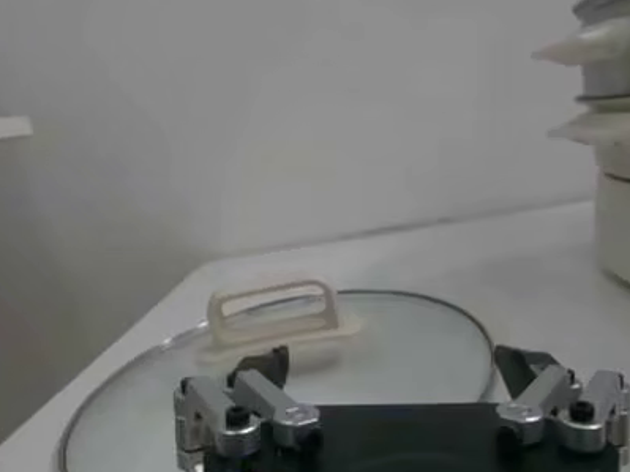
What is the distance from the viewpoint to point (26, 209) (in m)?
0.741

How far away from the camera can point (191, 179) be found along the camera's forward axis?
0.711 meters

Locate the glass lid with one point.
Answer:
[332,354]

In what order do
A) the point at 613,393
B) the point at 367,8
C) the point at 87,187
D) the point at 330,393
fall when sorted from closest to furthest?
the point at 613,393
the point at 330,393
the point at 367,8
the point at 87,187

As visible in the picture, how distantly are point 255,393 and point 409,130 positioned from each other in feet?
1.803

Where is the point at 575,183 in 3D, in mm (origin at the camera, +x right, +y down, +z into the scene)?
(349, -70, 667)

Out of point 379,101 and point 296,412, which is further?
point 379,101

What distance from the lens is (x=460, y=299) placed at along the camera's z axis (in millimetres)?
435

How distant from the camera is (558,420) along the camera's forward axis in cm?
15.0

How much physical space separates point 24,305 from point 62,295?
58 mm

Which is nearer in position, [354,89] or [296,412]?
[296,412]

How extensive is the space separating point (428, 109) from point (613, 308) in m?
0.378

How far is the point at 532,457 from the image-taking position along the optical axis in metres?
0.141

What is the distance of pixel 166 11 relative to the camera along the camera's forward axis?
658mm

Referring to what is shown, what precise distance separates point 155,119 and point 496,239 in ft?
1.492

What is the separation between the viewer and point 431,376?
0.325 metres

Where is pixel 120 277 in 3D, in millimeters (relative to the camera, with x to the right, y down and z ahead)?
(-270, 58, 755)

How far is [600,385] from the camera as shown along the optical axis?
0.538 ft
